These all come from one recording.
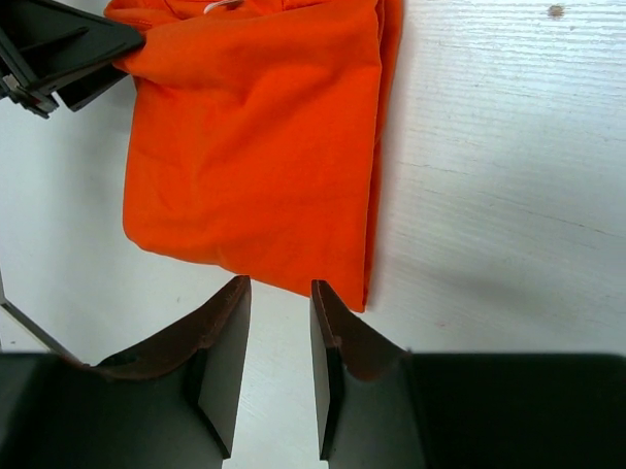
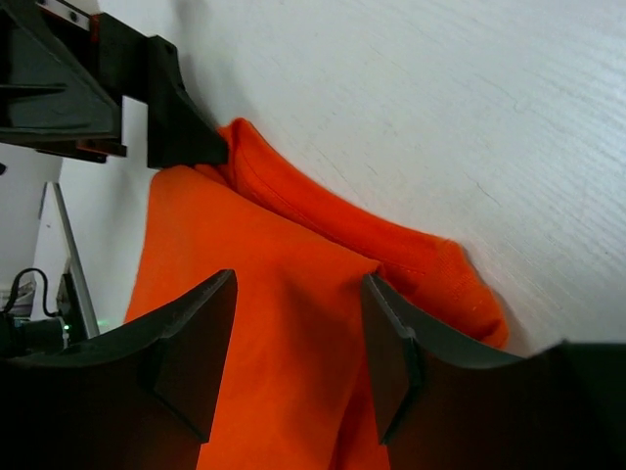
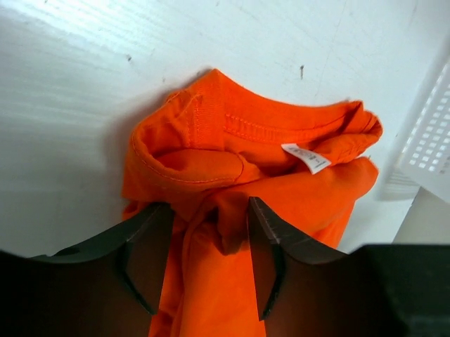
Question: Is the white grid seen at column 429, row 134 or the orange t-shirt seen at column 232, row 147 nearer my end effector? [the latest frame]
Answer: The orange t-shirt.

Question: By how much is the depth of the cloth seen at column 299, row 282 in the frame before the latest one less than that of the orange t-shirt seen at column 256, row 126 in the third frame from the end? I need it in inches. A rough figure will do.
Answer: 4 inches.

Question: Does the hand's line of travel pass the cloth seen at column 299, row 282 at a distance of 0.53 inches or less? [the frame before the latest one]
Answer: No.

